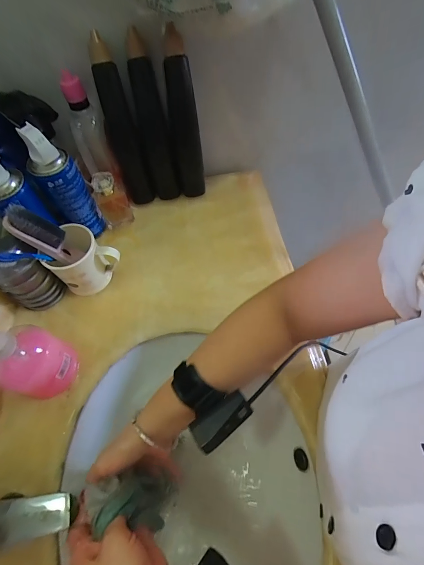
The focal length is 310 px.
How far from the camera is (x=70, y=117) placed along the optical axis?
489 mm

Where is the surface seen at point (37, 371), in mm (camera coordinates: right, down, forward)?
(-230, 118, 413)

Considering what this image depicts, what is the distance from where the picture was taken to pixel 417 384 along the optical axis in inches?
7.27

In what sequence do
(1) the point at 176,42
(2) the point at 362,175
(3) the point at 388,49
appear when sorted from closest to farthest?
(1) the point at 176,42 → (3) the point at 388,49 → (2) the point at 362,175

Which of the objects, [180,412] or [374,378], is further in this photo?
[180,412]

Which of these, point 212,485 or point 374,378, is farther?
point 212,485

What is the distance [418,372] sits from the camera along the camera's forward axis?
18.6 cm

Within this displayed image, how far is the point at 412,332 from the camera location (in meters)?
0.198

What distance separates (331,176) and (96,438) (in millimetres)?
693

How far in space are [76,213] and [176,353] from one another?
292 mm

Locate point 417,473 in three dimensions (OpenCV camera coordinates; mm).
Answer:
(115, 107, 175)

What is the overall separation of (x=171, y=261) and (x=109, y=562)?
38.8 centimetres

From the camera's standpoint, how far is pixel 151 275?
536 mm

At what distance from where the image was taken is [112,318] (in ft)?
1.634

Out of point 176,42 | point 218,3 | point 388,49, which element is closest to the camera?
point 218,3

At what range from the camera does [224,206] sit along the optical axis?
23.73 inches

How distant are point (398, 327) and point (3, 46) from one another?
564mm

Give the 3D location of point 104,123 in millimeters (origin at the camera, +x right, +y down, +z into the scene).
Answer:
(-172, -255, 503)

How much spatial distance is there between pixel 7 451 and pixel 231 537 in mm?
333

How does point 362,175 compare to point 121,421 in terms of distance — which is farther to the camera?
point 362,175

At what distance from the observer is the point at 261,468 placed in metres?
0.468

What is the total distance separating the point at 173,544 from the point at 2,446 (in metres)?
0.277

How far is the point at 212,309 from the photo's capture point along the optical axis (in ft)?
1.648
